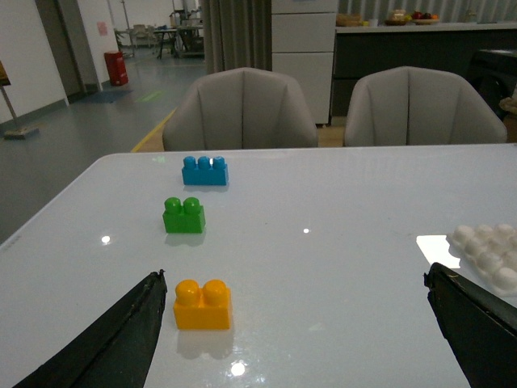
The yellow block located at (203, 304) — how wide is it in reality?
Answer:
Around 2.6in.
How far is the yellow block located at (203, 304) from me, looking through this camera?
Answer:
Around 14.4in.
